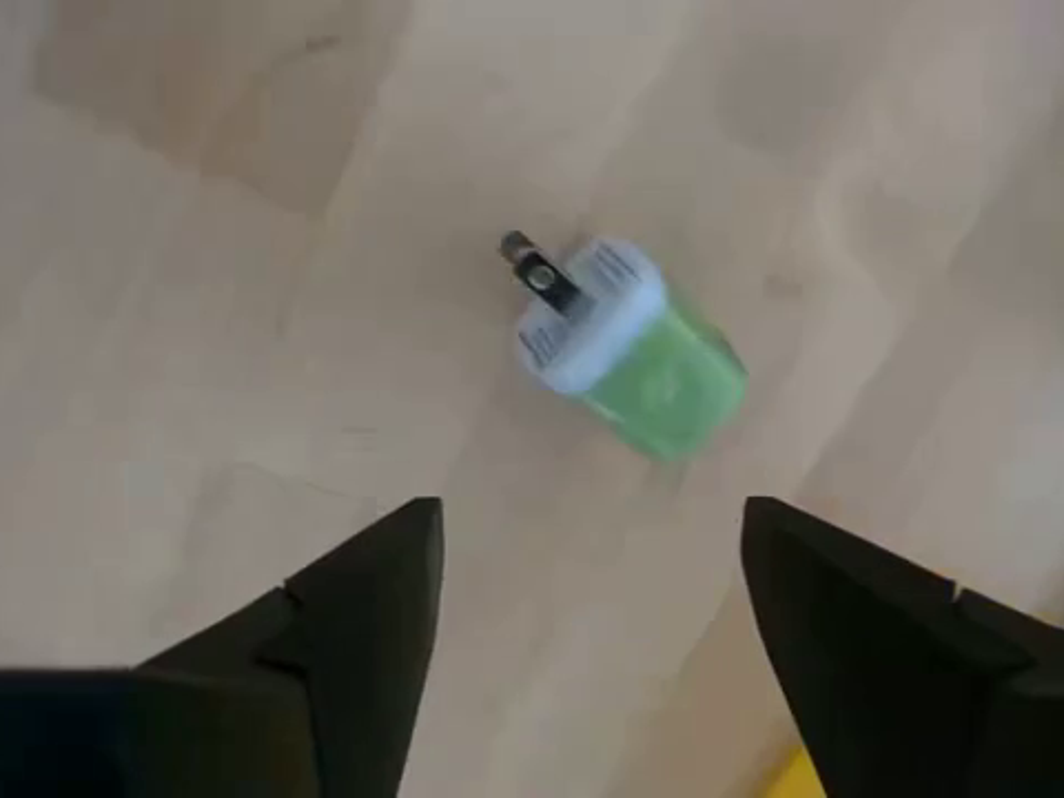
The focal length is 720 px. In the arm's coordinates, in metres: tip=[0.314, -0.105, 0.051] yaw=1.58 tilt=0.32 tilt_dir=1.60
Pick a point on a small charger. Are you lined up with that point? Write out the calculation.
Small charger: pixel (623, 349)
Where the gripper would land: (491, 406)
Gap right in the picture ≈ 0.016 m
Gap up in the picture ≈ 0.020 m
Picture right, in the arm's axes = (cos(yaw), sin(yaw)) = (cos(1.58), sin(1.58)) = (-0.009, 1.000)
Picture up, in the arm's axes = (-sin(yaw), cos(yaw)) = (-1.000, -0.009)
Move = gap right × picture right + gap up × picture up = 0.016 × (-0.009, 1.000) + 0.020 × (-1.000, -0.009) = (-0.020, 0.016) m
New position = tip + move = (0.314, -0.105) + (-0.020, 0.016) = (0.294, -0.089) m
Length of the move = √((-0.020)² + 0.016²) = 0.026 m
Lined up (within 0.02 m)? 0.026 ≥ 0.02, so no
